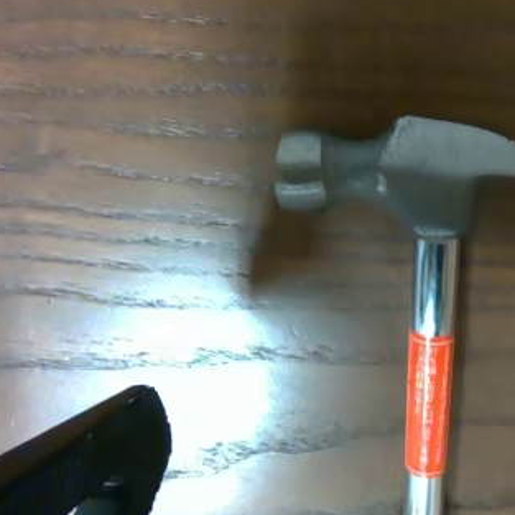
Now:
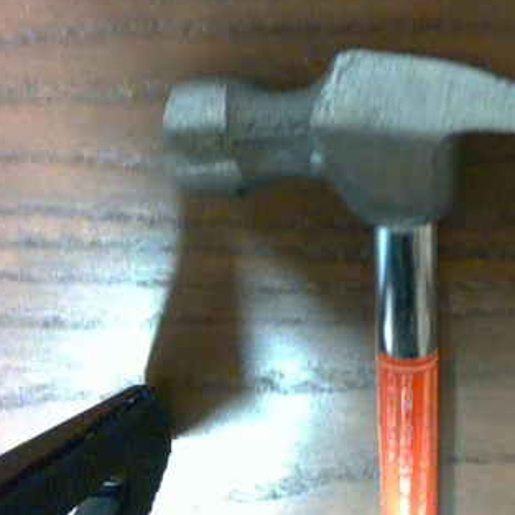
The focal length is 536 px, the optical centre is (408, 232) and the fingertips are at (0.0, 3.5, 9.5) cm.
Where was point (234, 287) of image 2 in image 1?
[299, 280]
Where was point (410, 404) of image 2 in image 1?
[434, 372]
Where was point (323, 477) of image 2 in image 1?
[356, 433]
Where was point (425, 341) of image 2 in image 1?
[447, 324]
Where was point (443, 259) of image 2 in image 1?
[463, 264]
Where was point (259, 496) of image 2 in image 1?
[304, 448]
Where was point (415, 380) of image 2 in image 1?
[438, 354]
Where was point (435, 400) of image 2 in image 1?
[451, 371]
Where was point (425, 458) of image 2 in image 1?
[442, 414]
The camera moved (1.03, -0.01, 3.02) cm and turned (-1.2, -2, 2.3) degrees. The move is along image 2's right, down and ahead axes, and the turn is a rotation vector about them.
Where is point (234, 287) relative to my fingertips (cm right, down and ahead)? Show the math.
Same point in image 1: (299, 280)
Lens distortion: small
Corrected for the turn = (299, 280) rotated by (1.2, 2, -2.3) degrees = (320, 272)
Disparity in x = 320 - 234 = 86 px
Pixels from centre = 320 - 408 = -88 px
Depth = (focal length * move right - pixels from centre * move ahead) / disparity = (536 * 1.03 - (-88) * 3.02) / 86 = (552.08 - (-265.76)) / 86 = 817.84 / 86 = 9.5 cm
Right of the camera = (x - centre x) * depth / focal length = (234 - 408) * 9.5 / 536 = -3.1 cm
Down from the camera = (y - centre y) * depth / focal length = (287 - 232) * 9.5 / 536 = 1.0 cm
From the fingertips = (right, down, depth) - fingertips = (-3.1, 1.0, 9.5) - (0.0, 3.5, 9.5) = (-3.1, -2.5, 0.0) cm
Between the fingers? no
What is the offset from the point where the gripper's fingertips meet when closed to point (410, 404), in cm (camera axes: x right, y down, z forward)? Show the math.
Same point in image 1: (434, 372)
Lens distortion: small
Corrected for the turn = (434, 372) rotated by (1.2, 2, -2.3) degrees = (458, 359)
Disparity in x = 458 - 410 = 48 px
Pixels from centre = 458 - 408 = 50 px
Depth = (focal length * move right - pixels from centre * move ahead) / disparity = (536 * 1.03 - 50 * 3.02) / 48 = (552.08 - 151) / 48 = 401.08 / 48 = 8.4 cm
Right of the camera = (x - centre x) * depth / focal length = (410 - 408) * 8.4 / 536 = 0.0 cm
Down from the camera = (y - centre y) * depth / focal length = (404 - 232) * 8.4 / 536 = 2.7 cm
From the fingertips = (right, down, depth) - fingertips = (0.0, 2.7, 8.4) - (0.0, 3.5, 9.5) = (0.0, -0.8, -1.1) cm
Between the fingers? maybe
